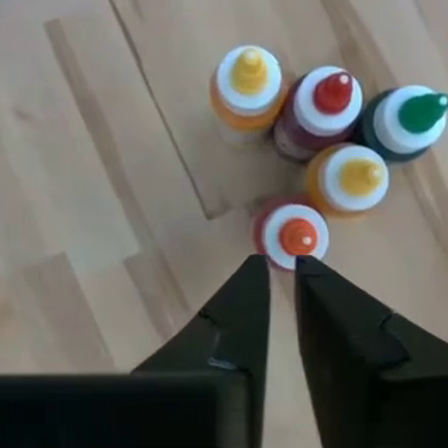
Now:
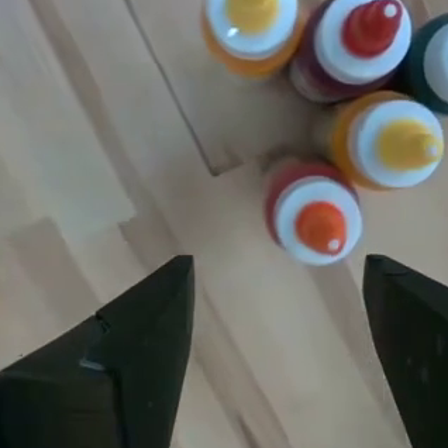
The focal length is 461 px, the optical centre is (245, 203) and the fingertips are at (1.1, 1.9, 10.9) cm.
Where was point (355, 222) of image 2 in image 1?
[323, 233]
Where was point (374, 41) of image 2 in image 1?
[335, 101]
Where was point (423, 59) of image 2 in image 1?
[373, 120]
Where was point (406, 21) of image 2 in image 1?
[357, 88]
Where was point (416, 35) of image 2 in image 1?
[367, 102]
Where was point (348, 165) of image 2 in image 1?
[318, 196]
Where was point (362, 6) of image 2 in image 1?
[326, 77]
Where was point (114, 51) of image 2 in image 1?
[132, 116]
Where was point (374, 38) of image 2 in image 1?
[335, 99]
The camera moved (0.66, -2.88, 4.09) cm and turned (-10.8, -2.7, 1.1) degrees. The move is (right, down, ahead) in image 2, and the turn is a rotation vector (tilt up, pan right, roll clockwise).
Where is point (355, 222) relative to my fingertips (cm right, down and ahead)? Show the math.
In image 1: (323, 233)
Lens distortion: small
With the camera's turn undone = (323, 233) rotated by (10.8, 2.7, -1.1) degrees = (346, 144)
Disparity in y = 144 − 222 = -78 px
Pixels from centre = 144 − 203 = -59 px
Depth = (focal length × move down − pixels from centre × move ahead) / disparity = (461 × (-2.88) − (-59) × 4.09) / (-78) = (-1327.68 − (-241.31)) / (-78) = -1086.37 / (-78) = 13.9 cm
Right of the camera = (x − centre x) × depth / focal length = (355 − 245) × 13.9 / 461 = 3.3 cm
Down from the camera = (y − centre y) × depth / focal length = (222 − 203) × 13.9 / 461 = 0.6 cm
Offset = (right, down, depth) − fingertips = (3.3, 0.6, 13.9) − (1.1, 1.9, 10.9) = (2.2, -1.3, 3.0) cm
Between the fingers? no
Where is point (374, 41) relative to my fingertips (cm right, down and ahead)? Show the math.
In image 1: (335, 101)
Lens distortion: small
With the camera's turn undone = (335, 101) rotated by (10.8, 2.7, -1.1) degrees = (361, 1)
Disparity in y = 1 − 41 = -40 px
Pixels from centre = 1 − 203 = -202 px
Depth = (focal length × move down − pixels from centre × move ahead) / disparity = (461 × (-2.88) − (-202) × 4.09) / (-40) = (-1327.68 − (-826.18)) / (-40) = -501.5 / (-40) = 12.5 cm
Right of the camera = (x − centre x) × depth / focal length = (374 − 245) × 12.5 / 461 = 3.5 cm
Down from the camera = (y − centre y) × depth / focal length = (41 − 203) × 12.5 / 461 = -4.4 cm
Offset = (right, down, depth) − fingertips = (3.5, -4.4, 12.5) − (1.1, 1.9, 10.9) = (2.4, -6.3, 1.6) cm
Between the fingers? no
